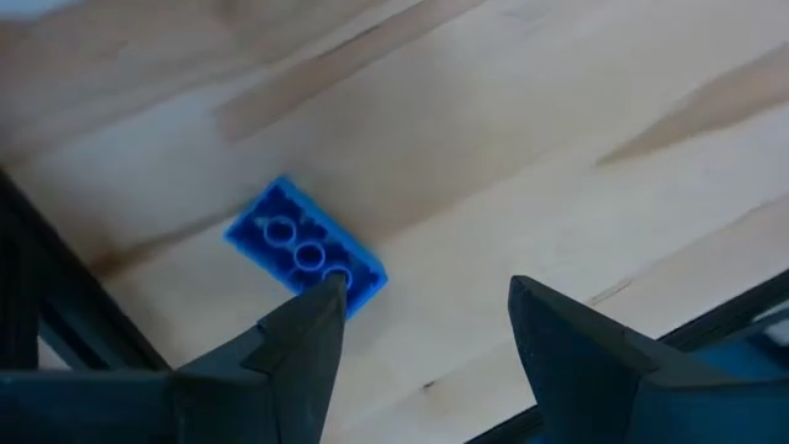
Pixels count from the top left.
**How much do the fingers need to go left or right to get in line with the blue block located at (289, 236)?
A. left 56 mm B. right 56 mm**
A. left 56 mm

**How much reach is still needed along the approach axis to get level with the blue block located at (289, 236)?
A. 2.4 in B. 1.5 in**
A. 2.4 in

